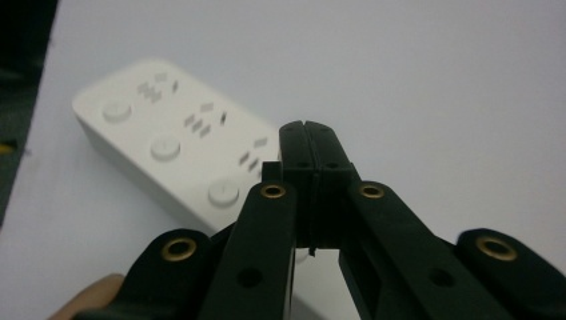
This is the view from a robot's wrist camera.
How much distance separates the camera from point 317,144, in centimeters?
9.8

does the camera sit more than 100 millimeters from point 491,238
No

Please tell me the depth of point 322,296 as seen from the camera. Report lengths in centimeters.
13.6

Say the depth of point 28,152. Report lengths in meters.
0.184

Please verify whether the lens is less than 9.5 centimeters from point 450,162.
No

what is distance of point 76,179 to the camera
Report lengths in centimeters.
17.5

